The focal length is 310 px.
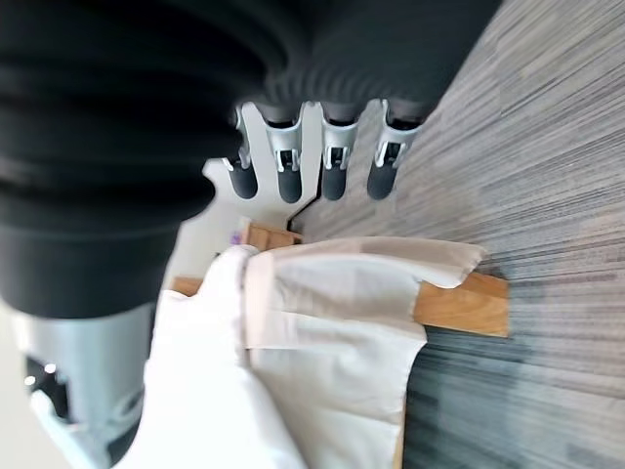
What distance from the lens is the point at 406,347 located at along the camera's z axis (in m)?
0.50

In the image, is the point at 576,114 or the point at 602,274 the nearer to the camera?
the point at 602,274

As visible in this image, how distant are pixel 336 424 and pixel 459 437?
0.37 metres

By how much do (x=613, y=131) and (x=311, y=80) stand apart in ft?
2.39

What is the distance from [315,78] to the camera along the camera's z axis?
0.241 feet

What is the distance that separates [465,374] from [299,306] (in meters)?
0.45

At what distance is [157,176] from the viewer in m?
0.06

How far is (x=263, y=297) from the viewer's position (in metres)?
0.52

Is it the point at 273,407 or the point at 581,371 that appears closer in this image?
the point at 273,407

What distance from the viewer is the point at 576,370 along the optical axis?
51.0 centimetres

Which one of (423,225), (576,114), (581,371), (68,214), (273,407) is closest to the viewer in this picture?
(68,214)

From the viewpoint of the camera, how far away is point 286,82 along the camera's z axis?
0.239ft

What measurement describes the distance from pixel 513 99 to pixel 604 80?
176 millimetres

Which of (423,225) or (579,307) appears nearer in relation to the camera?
(579,307)

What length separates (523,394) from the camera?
22.52 inches

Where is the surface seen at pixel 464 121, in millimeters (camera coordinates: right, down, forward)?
(443, -339, 823)

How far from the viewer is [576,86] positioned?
59.2 centimetres

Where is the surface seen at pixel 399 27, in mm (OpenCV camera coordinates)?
(21, -45, 62)

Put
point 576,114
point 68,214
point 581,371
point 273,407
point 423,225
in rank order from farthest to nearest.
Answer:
point 423,225
point 576,114
point 581,371
point 273,407
point 68,214

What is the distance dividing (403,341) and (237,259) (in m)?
0.36

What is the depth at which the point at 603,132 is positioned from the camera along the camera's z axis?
541 millimetres

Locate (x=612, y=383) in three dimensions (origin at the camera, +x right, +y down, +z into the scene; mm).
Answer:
(484, 206, 465)

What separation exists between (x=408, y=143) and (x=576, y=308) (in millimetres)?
609
